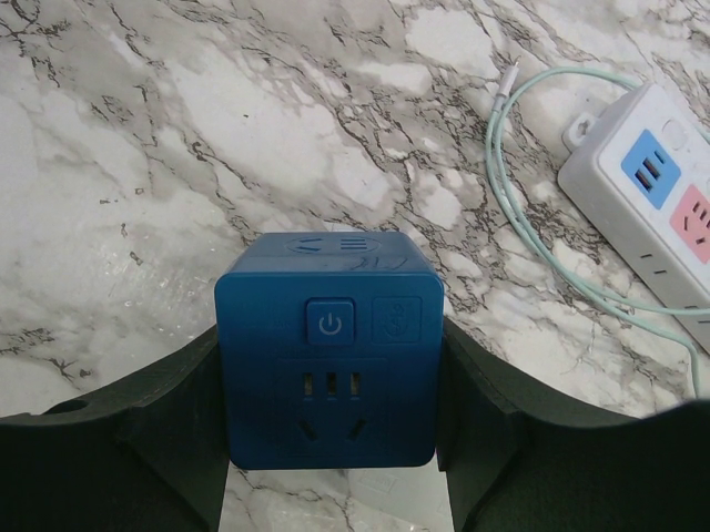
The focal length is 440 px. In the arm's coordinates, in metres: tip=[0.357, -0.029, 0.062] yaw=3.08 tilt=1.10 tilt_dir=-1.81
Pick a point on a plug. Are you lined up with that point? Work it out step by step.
Plug: at (331, 316)
Where the gripper would land, going straight down: (339, 326)
Gap right in the image ≈ -0.013 m
Gap up in the image ≈ -0.001 m
Image right, in the arm's axes = (cos(yaw), sin(yaw)) = (cos(3.08), sin(3.08)) = (-0.998, 0.062)
Image up, in the arm's axes = (-sin(yaw), cos(yaw)) = (-0.062, -0.998)
Move = gap right · image right + gap up · image up = -0.013 · (-0.998, 0.062) + (-0.001) · (-0.062, -0.998) = (0.013, 0.000) m
Target = tip + move = (0.357, -0.029) + (0.013, 0.000) = (0.370, -0.029) m
Length of the move = √(0.013² + 0.000²) = 0.013 m
Lined up (within 0.02 m)? 0.013 < 0.02, so yes
